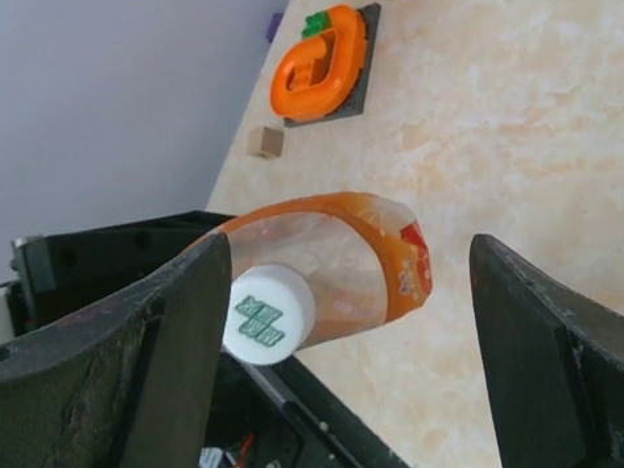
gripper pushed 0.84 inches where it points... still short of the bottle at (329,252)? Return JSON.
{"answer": true}
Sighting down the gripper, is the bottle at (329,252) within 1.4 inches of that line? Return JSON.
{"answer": false}
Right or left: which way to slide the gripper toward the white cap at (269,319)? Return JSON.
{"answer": "left"}
